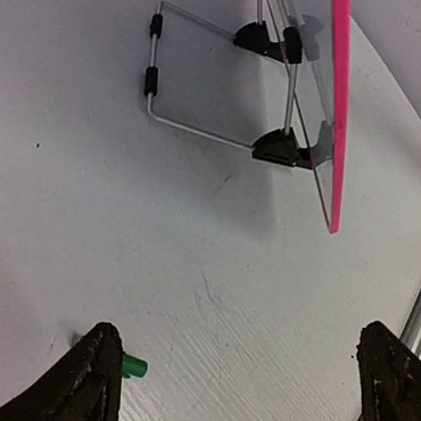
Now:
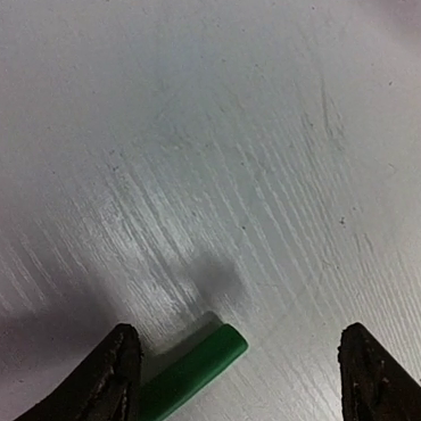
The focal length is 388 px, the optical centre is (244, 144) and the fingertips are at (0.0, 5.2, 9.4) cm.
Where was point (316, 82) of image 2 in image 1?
[200, 274]
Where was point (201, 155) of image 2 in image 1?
[146, 317]
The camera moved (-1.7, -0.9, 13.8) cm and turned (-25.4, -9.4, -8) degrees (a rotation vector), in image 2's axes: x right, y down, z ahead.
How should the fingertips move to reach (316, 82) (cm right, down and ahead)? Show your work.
In image 1: (200, 274)
Lens distortion: too large to triangulate
Estimated depth ~ 13.9 cm
Right of the camera = (x - centre x) * depth / focal length = (316 - 244) * 13.9 / 388 = 2.6 cm
Down from the camera = (y - centre y) * depth / focal length = (82 - 144) * 13.9 / 388 = -2.2 cm
Offset = (right, down, depth) - fingertips = (2.6, -2.2, 13.9) - (0.0, 5.2, 9.4) = (2.6, -7.4, 4.5) cm
Is that point where the fingertips would close? no
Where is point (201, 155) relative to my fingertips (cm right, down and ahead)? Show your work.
In image 1: (146, 317)
Lens distortion: too large to triangulate
Estimated depth ~ 11.5 cm
Right of the camera = (x - centre x) * depth / focal length = (201 - 244) * 11.5 / 388 = -1.3 cm
Down from the camera = (y - centre y) * depth / focal length = (155 - 144) * 11.5 / 388 = 0.3 cm
Offset = (right, down, depth) - fingertips = (-1.3, 0.3, 11.5) - (0.0, 5.2, 9.4) = (-1.3, -4.9, 2.1) cm
Is that point where the fingertips would close? no
